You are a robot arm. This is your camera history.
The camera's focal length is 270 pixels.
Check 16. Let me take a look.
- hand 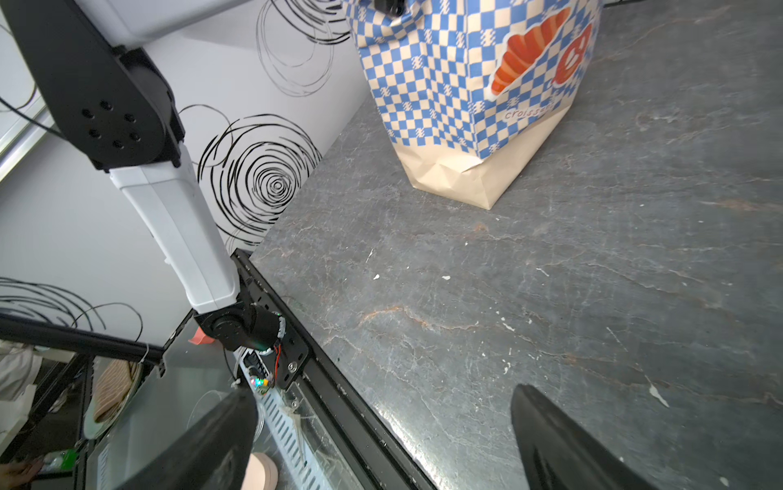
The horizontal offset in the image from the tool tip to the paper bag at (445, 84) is 2.7 in to the right.
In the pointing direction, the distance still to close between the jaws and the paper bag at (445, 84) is 10.2 in.
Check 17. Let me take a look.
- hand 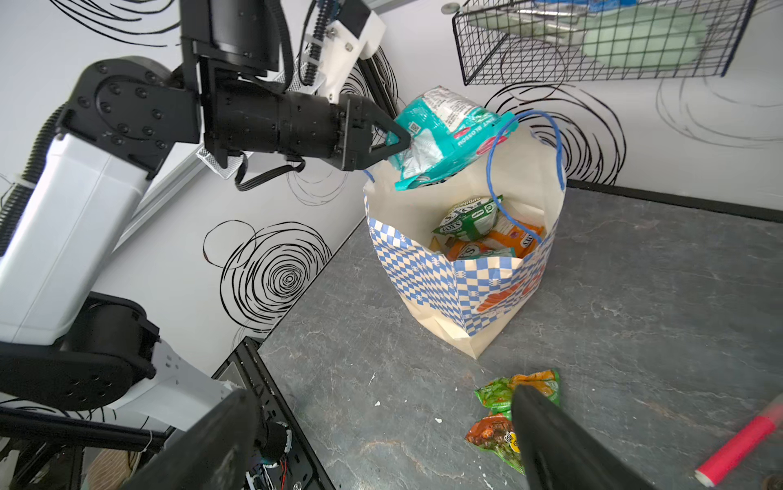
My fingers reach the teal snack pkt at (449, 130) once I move 2.9 in to the right, 2.2 in up and 9.7 in forward.
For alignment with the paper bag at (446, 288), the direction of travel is right.
